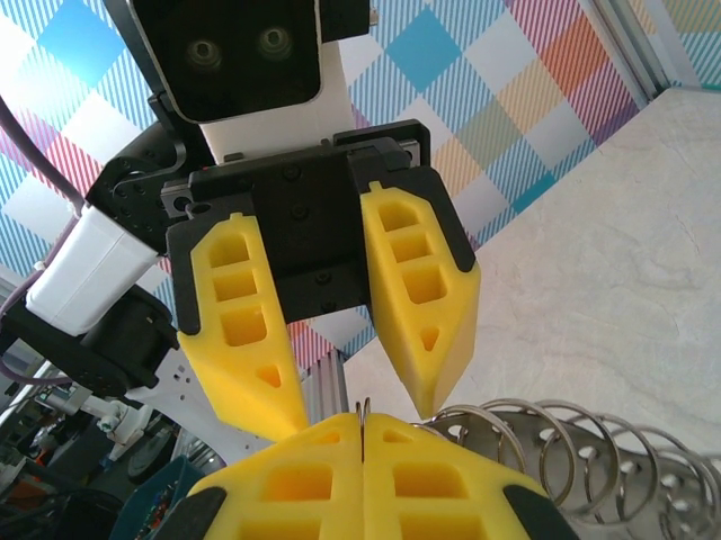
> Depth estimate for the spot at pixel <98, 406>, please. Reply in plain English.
The camera depth at the spot at pixel <98, 406> is 1.322 m.
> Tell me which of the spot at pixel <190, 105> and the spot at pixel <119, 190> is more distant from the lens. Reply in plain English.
Of the pair the spot at pixel <190, 105> and the spot at pixel <119, 190>, the one farther out is the spot at pixel <119, 190>.
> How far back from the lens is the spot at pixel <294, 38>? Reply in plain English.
The photo places the spot at pixel <294, 38> at a depth of 0.115 m.
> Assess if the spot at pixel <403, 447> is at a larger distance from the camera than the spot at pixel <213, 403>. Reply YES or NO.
NO.
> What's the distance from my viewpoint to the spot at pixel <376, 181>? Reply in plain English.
In camera coordinates, the spot at pixel <376, 181> has a depth of 0.137 m.
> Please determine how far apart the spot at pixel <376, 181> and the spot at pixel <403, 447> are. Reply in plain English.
Measured point to point, the spot at pixel <376, 181> and the spot at pixel <403, 447> are 0.085 m apart.
